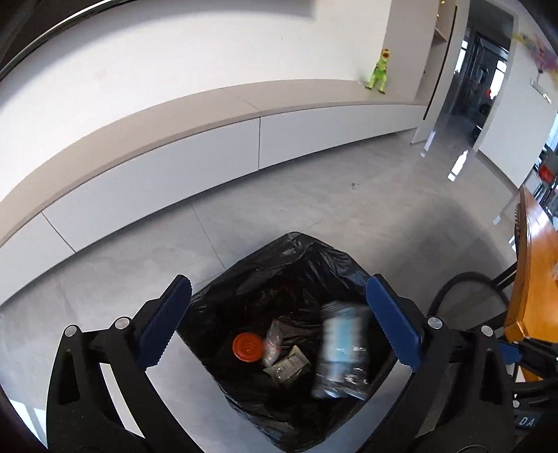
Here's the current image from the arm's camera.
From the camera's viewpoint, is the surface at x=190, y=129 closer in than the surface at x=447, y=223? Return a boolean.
True
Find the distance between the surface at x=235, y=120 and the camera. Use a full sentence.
The range from the camera to the surface at x=235, y=120 is 48.5 cm.
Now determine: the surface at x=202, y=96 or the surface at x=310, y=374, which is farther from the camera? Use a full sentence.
For the surface at x=202, y=96 versus the surface at x=310, y=374, the deeper object is the surface at x=202, y=96.
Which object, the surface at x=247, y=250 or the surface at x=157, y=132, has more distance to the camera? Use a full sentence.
As for the surface at x=247, y=250 and the surface at x=157, y=132, the farther away is the surface at x=247, y=250.
